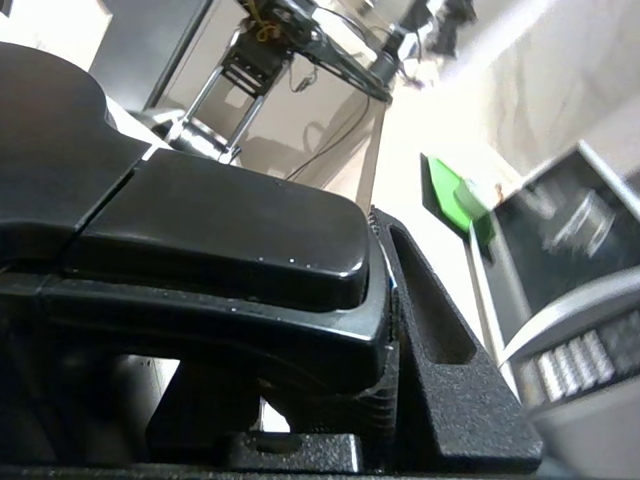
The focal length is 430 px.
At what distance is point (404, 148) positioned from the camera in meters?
1.04

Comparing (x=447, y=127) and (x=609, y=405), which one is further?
(x=447, y=127)

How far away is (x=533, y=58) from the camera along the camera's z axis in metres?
1.29

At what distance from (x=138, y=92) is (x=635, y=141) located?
1.50 m

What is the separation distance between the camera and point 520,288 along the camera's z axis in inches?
27.53

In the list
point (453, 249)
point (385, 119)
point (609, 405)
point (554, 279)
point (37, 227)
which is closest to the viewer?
point (37, 227)

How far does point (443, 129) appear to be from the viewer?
134.1cm

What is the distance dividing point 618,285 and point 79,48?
0.62 metres

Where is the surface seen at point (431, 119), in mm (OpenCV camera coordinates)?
(335, -364, 1328)

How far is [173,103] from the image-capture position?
152.8 centimetres

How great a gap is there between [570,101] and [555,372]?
107.5cm

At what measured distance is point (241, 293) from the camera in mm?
68

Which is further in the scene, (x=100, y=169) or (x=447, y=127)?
(x=447, y=127)

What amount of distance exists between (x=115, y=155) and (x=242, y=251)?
3.5cm

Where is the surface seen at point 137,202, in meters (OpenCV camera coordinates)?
(-0.031, -0.006, 0.072)

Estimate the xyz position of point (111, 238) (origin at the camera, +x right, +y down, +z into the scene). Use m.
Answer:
(-0.032, 0.000, 0.064)

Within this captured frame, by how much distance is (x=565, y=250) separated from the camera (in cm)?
66.8

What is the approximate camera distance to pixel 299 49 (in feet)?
3.31

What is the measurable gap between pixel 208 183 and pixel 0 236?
0.04 meters

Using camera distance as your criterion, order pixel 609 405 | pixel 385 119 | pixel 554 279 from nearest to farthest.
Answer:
pixel 609 405
pixel 554 279
pixel 385 119

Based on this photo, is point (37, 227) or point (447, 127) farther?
point (447, 127)

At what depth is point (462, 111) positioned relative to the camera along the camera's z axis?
1.40 metres

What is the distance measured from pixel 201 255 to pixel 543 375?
61.7 centimetres
